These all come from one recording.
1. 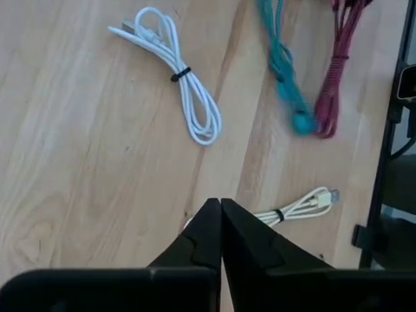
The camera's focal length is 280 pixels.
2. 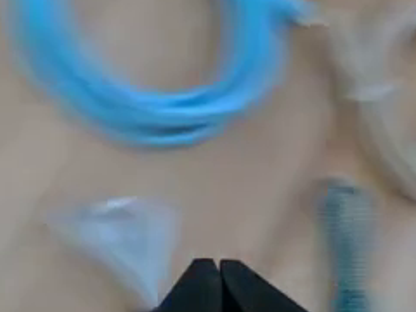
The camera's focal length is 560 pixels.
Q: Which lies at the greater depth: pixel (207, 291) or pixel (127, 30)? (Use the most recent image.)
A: pixel (127, 30)
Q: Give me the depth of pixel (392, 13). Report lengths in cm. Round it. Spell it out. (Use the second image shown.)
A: thirty-six centimetres
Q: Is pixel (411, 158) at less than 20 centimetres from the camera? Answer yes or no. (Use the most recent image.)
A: no
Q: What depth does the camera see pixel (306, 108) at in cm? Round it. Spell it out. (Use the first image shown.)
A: thirty centimetres
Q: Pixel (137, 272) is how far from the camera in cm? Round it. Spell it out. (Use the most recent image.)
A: twenty-four centimetres
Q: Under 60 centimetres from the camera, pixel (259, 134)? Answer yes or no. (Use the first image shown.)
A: yes
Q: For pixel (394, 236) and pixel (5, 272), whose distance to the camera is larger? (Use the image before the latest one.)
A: pixel (394, 236)
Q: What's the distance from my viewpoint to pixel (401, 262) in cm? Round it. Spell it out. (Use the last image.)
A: thirty-three centimetres
